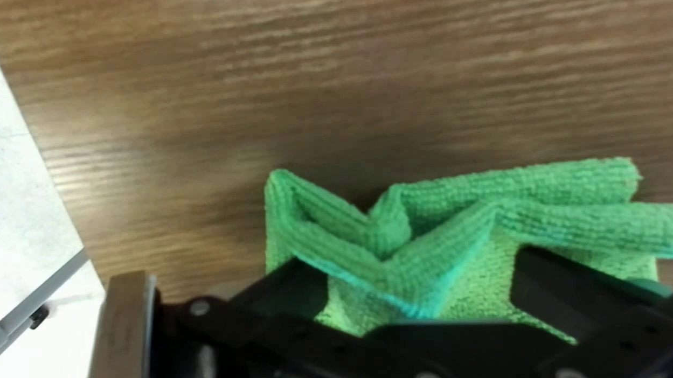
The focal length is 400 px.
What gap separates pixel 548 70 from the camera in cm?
11.3

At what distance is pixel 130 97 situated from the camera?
11.7 cm

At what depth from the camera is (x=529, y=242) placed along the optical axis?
13.0 cm

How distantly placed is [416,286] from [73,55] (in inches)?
4.63

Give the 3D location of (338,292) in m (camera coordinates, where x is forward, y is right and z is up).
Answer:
(0.129, 0.001, -0.034)

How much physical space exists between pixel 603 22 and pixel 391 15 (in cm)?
5.8

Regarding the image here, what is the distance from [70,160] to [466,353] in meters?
0.13

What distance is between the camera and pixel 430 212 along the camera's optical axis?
0.412 ft

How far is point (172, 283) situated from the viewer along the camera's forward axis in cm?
14.1

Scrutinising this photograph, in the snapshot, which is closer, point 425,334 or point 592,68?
point 425,334

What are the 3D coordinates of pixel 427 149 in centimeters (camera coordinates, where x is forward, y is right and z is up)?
(12.2, 2.8, 1.2)

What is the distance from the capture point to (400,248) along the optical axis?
4.73 inches

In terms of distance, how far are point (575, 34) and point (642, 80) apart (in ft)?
0.08

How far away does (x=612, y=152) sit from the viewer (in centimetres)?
12.2

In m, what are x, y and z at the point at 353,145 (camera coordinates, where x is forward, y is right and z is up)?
(0.122, 0.005, 0.013)

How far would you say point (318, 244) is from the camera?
0.12 meters

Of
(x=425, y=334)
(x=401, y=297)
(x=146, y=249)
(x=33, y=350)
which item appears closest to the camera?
(x=425, y=334)

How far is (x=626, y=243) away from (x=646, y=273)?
0.02 meters

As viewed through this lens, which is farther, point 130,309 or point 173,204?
point 173,204

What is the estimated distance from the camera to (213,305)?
101 mm

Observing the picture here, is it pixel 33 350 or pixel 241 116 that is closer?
pixel 241 116

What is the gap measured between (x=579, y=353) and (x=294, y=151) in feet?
0.29

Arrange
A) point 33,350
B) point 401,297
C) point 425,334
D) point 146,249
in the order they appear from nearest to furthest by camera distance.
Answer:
1. point 425,334
2. point 401,297
3. point 146,249
4. point 33,350
